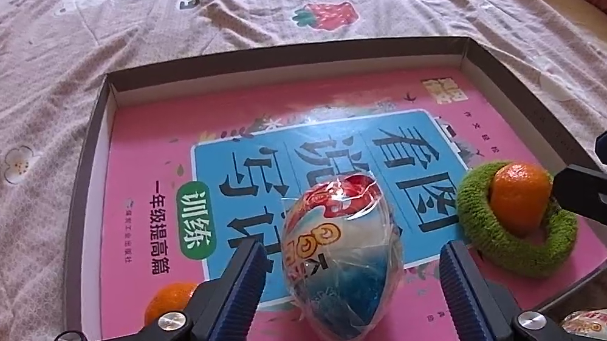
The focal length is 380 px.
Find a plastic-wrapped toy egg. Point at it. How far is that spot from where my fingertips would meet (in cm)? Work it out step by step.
Where the fingertips would meet: at (355, 248), depth: about 13.1 cm
Plastic-wrapped toy egg: at (341, 259), depth: about 12.9 cm
Forward = object depth - fingertip depth = 12.9 - 13.1 = -0.2 cm
Right of the fingertips: about -0.5 cm
Down from the fingertips: about 0.4 cm
Straight-line distance = sqrt(forward^2 + right^2 + down^2) = sqrt((-0.2)^2 + (-0.5)^2 + 0.4^2) = 0.7 cm
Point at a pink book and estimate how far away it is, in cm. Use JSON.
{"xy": [144, 159], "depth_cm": 21.0}
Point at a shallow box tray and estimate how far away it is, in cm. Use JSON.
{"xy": [90, 159], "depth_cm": 17.8}
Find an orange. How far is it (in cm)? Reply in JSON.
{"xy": [522, 199], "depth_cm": 18.6}
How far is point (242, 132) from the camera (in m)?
0.24
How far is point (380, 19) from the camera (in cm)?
38.4
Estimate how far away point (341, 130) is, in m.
0.25
